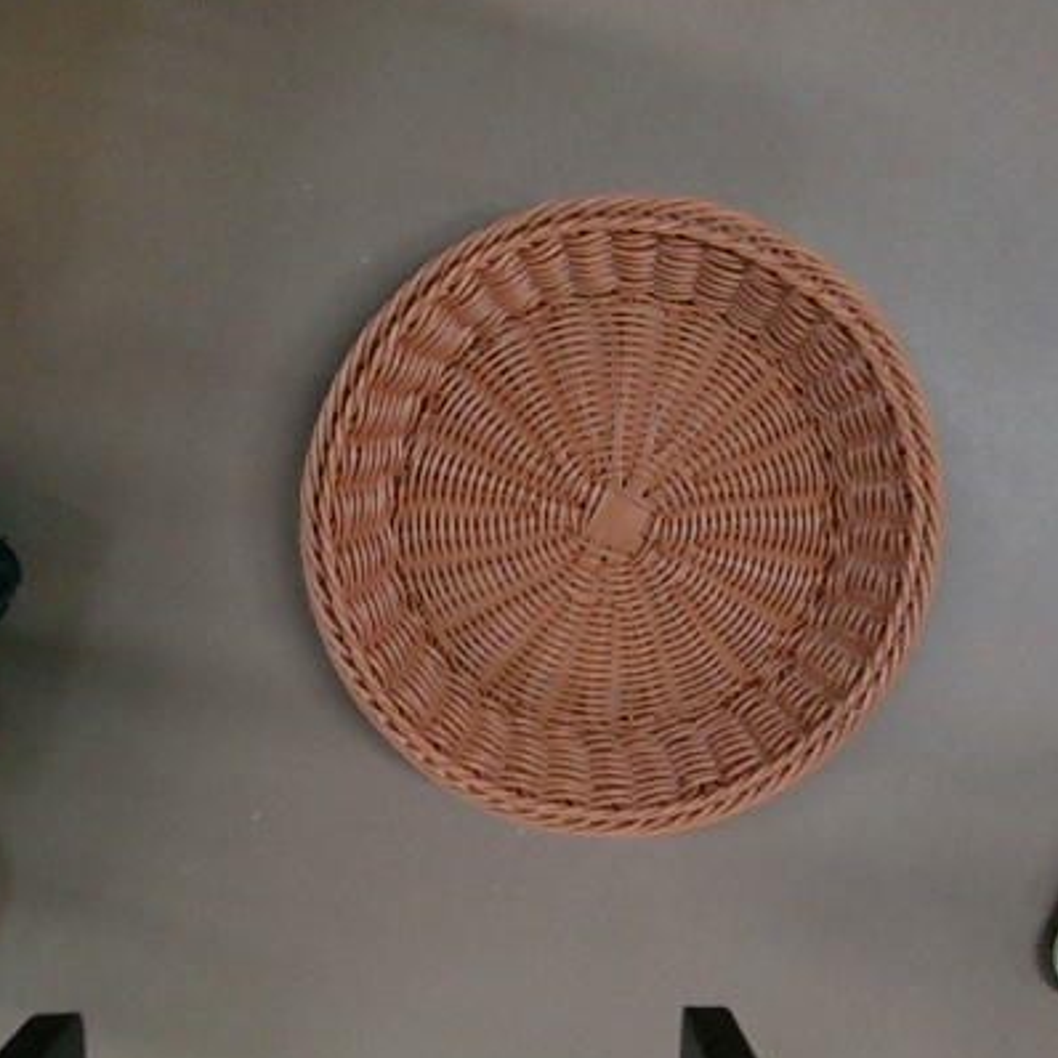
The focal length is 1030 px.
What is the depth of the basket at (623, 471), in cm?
47.2
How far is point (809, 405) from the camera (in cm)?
50.2
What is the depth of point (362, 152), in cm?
48.7
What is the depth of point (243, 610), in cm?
52.7
